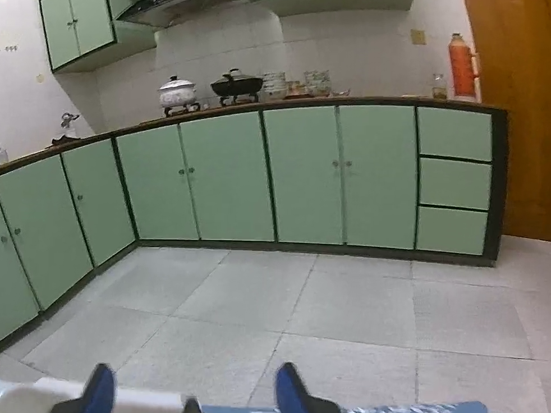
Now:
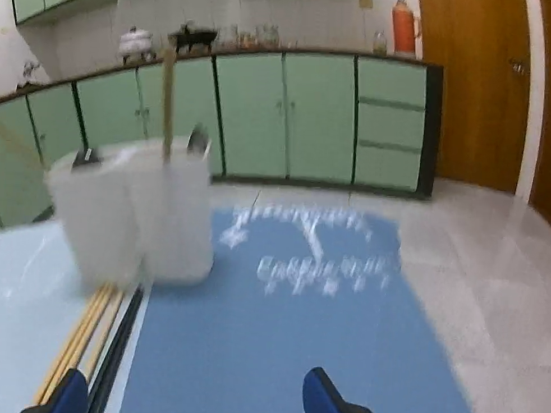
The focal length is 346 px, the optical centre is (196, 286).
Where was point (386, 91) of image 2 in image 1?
[450, 144]
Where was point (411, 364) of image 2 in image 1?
out of view
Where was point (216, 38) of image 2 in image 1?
[262, 87]
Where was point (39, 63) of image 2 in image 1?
[79, 113]
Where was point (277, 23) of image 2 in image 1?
[327, 69]
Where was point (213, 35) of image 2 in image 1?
[259, 83]
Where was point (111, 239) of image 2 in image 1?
out of view
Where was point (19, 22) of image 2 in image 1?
[55, 69]
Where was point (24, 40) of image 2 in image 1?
[62, 88]
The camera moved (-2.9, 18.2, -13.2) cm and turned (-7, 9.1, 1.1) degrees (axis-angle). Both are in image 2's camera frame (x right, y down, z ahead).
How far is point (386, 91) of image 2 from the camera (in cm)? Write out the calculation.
Match in image 1: (450, 144)
Lens distortion: too large to triangulate
Depth by eye ≈ 129.8 cm
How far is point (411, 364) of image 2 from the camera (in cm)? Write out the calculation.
Match in image 1: out of view, so can't triangulate
Depth by eye ≈ 21.6 cm
